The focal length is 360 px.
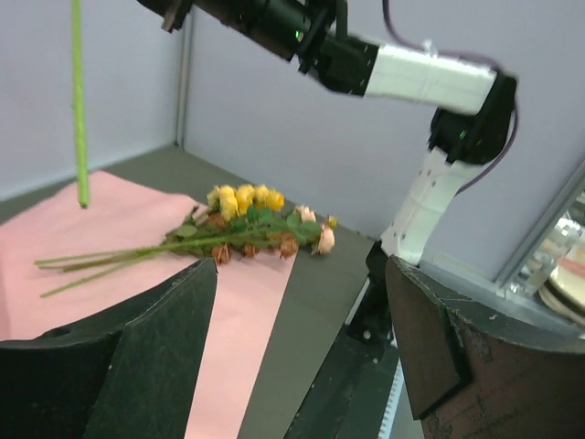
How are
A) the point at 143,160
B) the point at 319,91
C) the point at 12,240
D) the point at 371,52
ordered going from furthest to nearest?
the point at 143,160, the point at 319,91, the point at 12,240, the point at 371,52

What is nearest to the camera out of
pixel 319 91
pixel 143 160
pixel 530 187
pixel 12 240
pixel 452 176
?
pixel 452 176

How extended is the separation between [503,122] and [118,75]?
85.1 cm

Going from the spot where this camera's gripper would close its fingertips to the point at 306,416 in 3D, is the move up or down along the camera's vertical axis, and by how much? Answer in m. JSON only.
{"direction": "down", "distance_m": 0.260}

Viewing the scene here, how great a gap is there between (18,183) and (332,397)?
0.776 meters

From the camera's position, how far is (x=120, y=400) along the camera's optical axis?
0.238 feet

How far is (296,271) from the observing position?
761 mm

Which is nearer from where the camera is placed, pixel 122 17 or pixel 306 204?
pixel 122 17

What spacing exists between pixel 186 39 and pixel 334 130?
495 millimetres

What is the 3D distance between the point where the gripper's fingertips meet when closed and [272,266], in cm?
61.1

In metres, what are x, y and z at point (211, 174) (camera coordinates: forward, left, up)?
(1.019, 0.244, 0.131)

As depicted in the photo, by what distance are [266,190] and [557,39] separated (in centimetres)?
64.7

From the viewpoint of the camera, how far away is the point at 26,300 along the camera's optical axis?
0.544m

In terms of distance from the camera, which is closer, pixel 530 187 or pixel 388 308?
pixel 388 308

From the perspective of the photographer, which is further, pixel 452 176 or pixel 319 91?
pixel 319 91

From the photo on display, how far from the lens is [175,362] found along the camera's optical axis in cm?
10.2

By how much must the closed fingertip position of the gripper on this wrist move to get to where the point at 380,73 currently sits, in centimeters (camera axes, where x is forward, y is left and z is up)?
(24.2, -9.1, 18.0)

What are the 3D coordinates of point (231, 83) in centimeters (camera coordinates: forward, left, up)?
(100.6, 18.5, 38.6)

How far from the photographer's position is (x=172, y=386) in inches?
3.95

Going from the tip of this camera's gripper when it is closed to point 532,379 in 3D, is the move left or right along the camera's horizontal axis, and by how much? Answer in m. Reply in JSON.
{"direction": "right", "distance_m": 0.035}

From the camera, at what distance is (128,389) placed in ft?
0.249

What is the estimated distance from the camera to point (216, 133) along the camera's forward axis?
1098 millimetres

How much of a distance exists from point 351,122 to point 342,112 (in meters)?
0.033

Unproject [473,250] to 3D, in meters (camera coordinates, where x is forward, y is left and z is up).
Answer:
(0.898, -0.447, -0.076)

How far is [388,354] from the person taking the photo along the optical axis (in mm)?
628

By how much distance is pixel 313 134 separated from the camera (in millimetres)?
958

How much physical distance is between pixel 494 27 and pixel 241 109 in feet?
2.108
